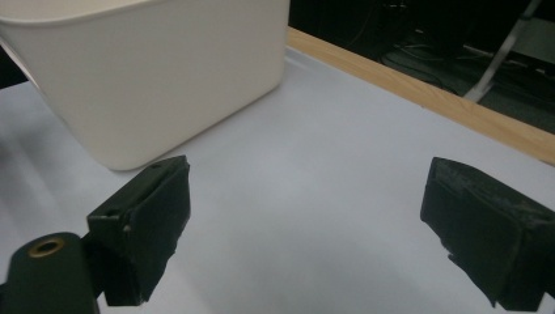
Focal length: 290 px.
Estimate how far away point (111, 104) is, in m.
0.215
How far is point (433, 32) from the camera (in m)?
1.738
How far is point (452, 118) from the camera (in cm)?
38.2
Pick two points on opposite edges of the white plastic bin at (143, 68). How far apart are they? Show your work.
Actual size ~ 23.6 cm
Opposite edges: (34, 85), (276, 85)
Size in the image = 276 - 34 = 242 px
